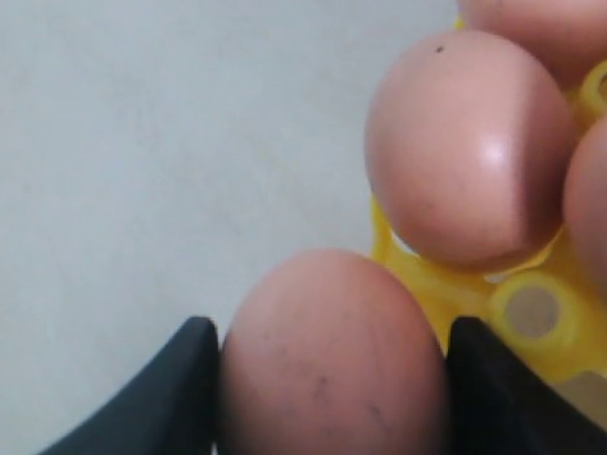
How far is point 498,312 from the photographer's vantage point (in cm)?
11.9

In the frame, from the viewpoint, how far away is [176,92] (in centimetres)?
28.9

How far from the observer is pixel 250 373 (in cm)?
10.4

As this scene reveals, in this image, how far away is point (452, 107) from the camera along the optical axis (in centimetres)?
11.6

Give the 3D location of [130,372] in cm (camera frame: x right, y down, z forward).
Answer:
(-6.4, 5.3, 24.1)

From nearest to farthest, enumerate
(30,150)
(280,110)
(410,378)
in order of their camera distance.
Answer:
(410,378)
(280,110)
(30,150)

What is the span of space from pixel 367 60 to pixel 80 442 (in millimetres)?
185

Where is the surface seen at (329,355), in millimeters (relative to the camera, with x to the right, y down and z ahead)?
(4, 20, 101)

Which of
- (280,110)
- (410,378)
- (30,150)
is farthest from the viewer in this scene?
(30,150)

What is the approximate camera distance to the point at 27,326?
284 mm

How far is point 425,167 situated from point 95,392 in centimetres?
17.9

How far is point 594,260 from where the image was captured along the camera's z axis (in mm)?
103

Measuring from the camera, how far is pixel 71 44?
35.6 centimetres

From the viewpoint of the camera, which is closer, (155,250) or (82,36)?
(155,250)

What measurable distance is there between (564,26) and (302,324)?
8.0cm

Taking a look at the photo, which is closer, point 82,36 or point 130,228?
point 130,228

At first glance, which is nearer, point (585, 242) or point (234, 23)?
point (585, 242)

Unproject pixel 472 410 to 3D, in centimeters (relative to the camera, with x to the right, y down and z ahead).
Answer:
(2.7, 2.9, 10.2)

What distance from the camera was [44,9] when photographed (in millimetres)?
388

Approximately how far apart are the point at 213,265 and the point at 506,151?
14.6cm

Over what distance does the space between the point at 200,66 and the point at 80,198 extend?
0.270 feet

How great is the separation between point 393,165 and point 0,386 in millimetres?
226

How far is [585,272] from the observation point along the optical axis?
0.358ft
